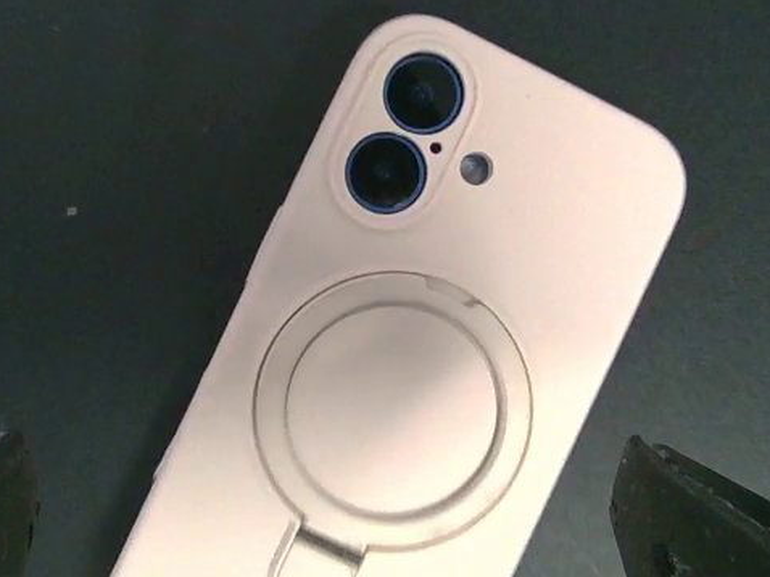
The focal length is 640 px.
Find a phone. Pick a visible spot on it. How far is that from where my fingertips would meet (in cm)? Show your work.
Where the fingertips would meet: at (325, 478), depth ≈ 9.6 cm
Phone: at (467, 237), depth ≈ 12.9 cm
Ahead = object depth − fingertip depth = 12.9 − 9.6 = 3.3 cm
Right of the fingertips ≈ 2.9 cm
Down from the fingertips ≈ -3.7 cm
Distance = √(ahead² + right² + down²) = √(3.3² + 2.9² + (-3.7)²) = 5.7 cm
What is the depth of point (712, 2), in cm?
13.7
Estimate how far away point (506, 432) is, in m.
0.129
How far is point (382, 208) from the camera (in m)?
0.127
